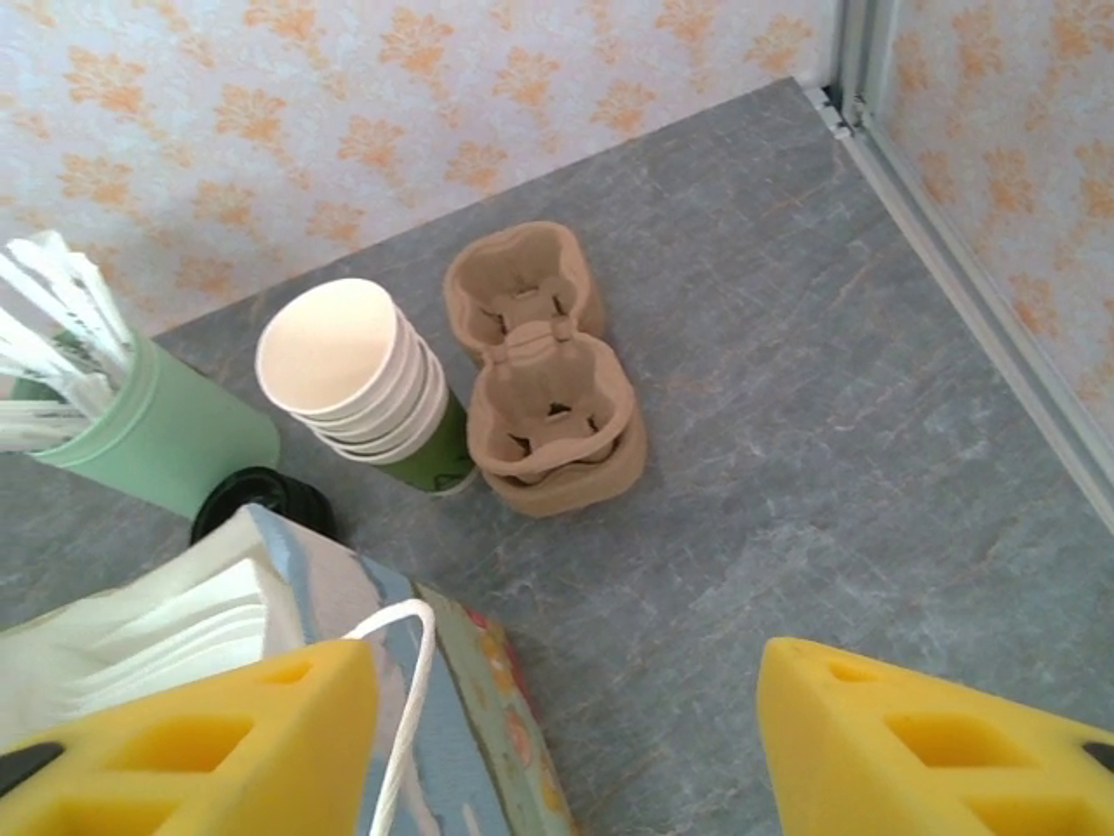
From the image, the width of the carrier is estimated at 9.5 centimetres.
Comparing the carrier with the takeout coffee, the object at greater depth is the carrier.
